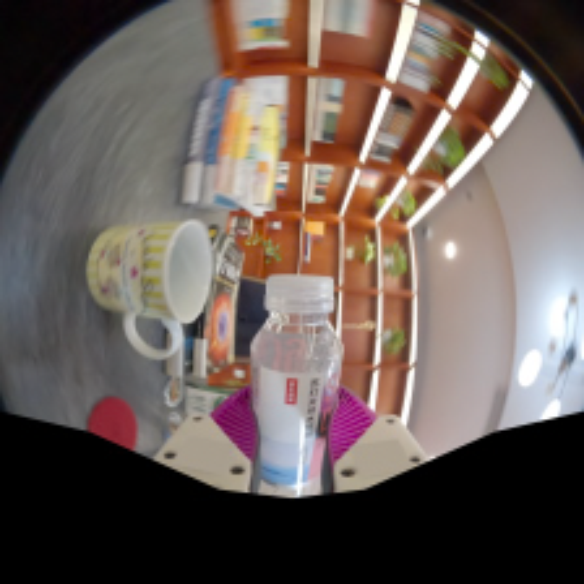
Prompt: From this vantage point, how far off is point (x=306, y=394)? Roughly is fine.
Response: about 9 cm

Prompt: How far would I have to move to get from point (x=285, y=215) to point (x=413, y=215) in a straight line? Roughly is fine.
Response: about 137 cm

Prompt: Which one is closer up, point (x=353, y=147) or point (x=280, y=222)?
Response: point (x=353, y=147)

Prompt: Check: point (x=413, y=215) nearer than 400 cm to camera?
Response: yes

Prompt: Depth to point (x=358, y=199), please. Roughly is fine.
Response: about 216 cm

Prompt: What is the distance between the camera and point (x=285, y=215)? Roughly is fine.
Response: about 227 cm

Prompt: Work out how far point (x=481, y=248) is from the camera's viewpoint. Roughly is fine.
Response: about 135 cm

